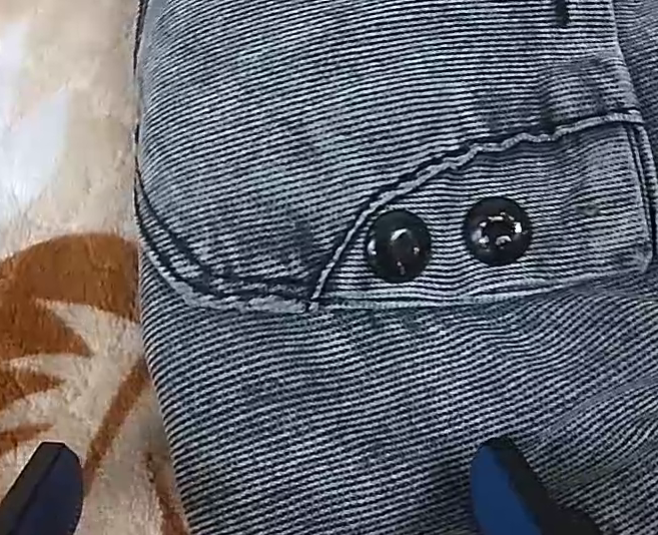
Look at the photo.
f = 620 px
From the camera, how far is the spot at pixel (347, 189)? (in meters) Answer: It's 0.117 meters away.
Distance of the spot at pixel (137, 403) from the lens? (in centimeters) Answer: Approximately 12.9 centimeters.
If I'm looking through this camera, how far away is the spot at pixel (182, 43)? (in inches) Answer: The camera is 4.8 inches from the spot at pixel (182, 43).
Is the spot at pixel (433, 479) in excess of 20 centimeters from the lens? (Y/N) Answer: N
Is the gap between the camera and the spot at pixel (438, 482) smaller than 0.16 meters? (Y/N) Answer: Y
